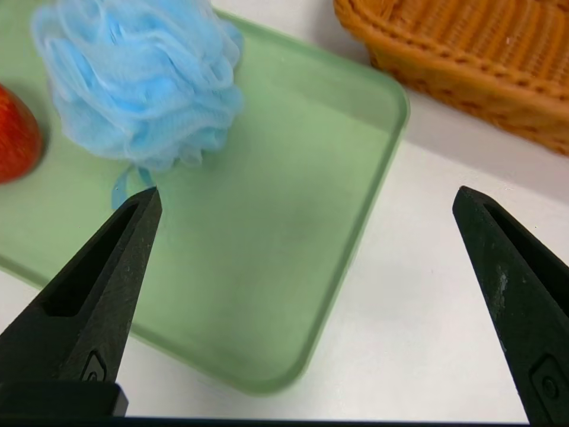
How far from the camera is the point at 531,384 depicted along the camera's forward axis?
0.081 m

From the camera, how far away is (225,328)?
0.276 m

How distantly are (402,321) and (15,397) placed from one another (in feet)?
0.872

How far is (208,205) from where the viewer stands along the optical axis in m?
0.299

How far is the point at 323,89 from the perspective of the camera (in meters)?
0.327

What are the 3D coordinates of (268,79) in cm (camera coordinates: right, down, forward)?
(-1.4, -11.4, 32.8)

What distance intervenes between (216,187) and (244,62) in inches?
4.52

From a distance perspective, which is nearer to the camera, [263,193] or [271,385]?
[271,385]

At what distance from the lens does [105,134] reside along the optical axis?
0.240 m

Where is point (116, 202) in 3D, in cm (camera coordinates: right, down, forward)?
(-13.2, -0.9, 29.6)

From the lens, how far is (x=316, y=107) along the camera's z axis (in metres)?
0.323

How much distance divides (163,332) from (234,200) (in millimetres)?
111

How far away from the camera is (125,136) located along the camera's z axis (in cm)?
24.0

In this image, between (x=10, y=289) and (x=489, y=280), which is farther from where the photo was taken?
(x=10, y=289)

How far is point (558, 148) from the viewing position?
31.0cm

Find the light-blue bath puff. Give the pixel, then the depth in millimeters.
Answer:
[141, 83], 229 millimeters

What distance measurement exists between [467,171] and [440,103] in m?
0.063

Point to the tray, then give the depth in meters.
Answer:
(257,249), 0.291 meters
